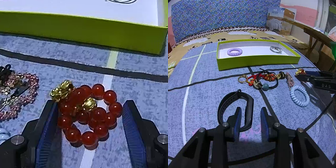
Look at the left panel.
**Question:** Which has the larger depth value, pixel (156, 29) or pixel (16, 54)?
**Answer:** Pixel (16, 54).

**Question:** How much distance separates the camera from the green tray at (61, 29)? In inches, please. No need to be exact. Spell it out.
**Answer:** Six inches.

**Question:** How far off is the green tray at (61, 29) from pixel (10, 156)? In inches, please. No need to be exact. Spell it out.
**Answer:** Five inches.

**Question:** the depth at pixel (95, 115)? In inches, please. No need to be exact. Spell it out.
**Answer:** Five inches.

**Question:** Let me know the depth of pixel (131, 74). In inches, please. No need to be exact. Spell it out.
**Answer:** Six inches.

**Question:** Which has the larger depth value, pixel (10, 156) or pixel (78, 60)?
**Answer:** Pixel (78, 60).

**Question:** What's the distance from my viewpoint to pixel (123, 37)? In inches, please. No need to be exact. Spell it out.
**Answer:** Six inches.

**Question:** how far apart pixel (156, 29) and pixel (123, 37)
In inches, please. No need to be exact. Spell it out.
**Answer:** One inch.

